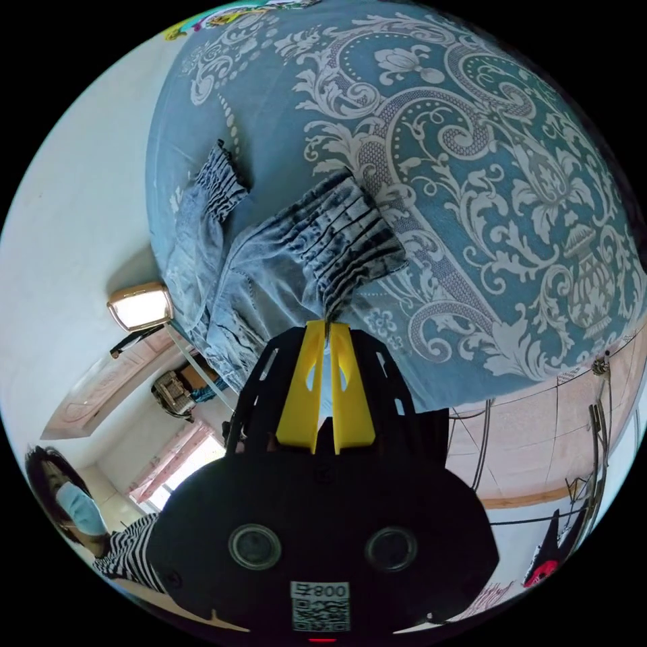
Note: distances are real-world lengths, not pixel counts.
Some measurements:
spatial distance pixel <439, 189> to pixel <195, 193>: 0.34 m
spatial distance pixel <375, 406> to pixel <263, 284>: 0.25 m
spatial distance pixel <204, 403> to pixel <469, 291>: 3.51 m
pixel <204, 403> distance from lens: 2.63 m
